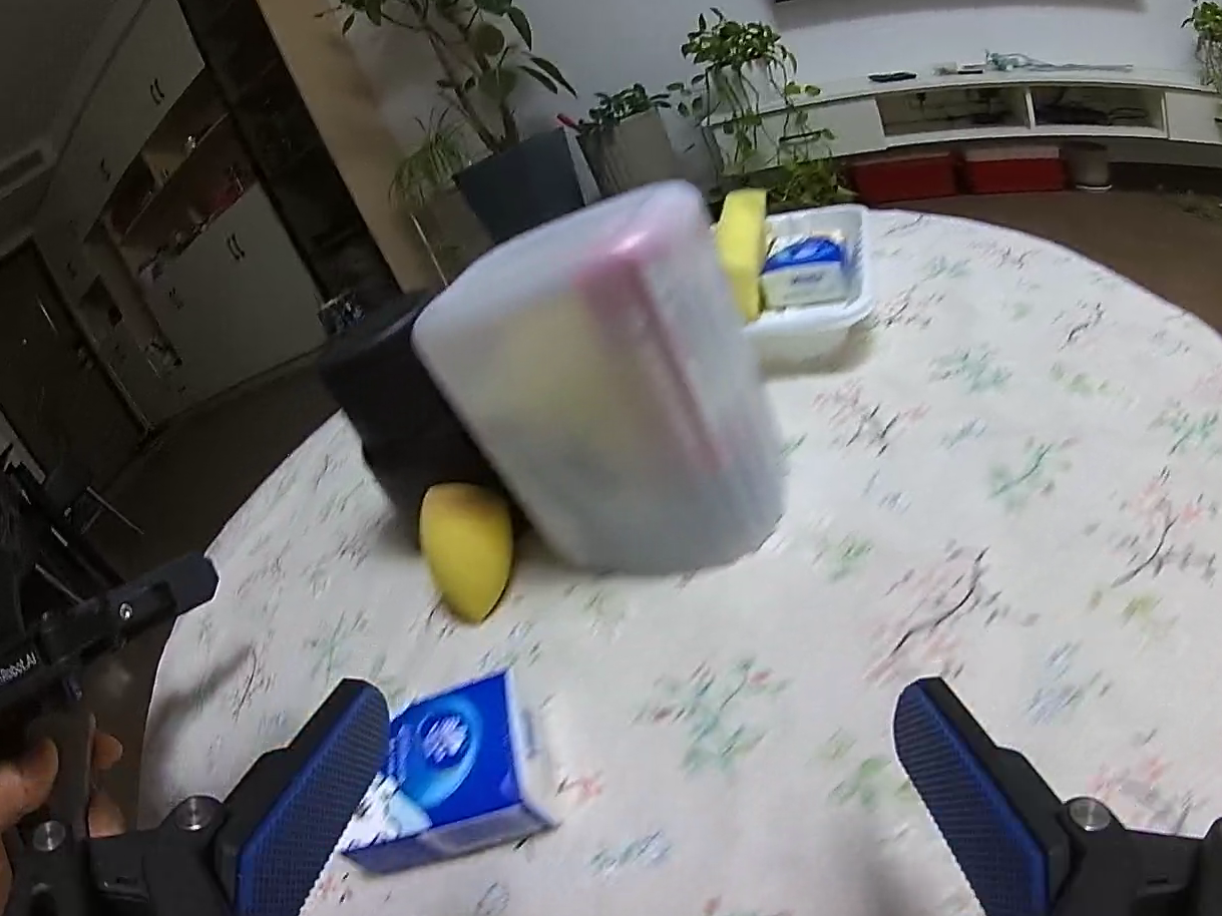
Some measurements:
Query: From the point of view of a person staring straight into this camera, is the black cylinder seen at (398, 405) toward their left or right?
Result: Right
Query: Would pulling the black cylinder seen at (398, 405) to the right bring it closer to the centre of the photo?
Result: Yes
